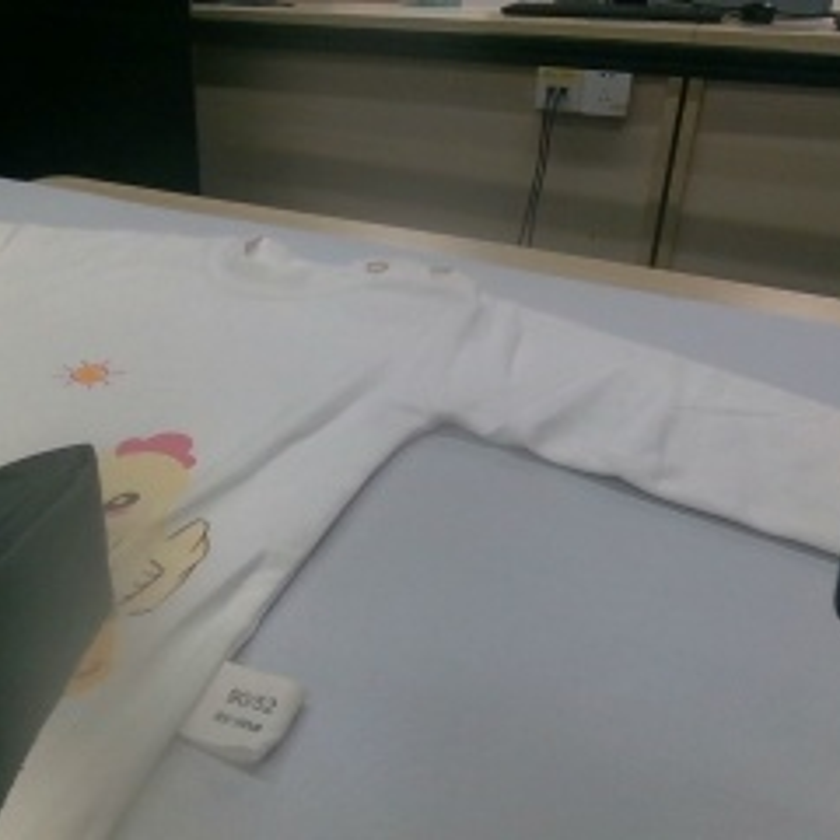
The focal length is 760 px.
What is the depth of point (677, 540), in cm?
23.9
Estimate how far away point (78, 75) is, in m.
1.12
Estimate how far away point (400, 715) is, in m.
0.18
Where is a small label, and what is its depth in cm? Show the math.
Location: (243, 712)
Edge pixels: (223, 754), (264, 673)
Span in the image = √((264 − 223)² + (754 − 673)²) = 91 px
Real span ≈ 2.1 cm
Distance from the camera = focal length × real span / span in the image = 760 × 2.1 / 91 = 17.5 cm
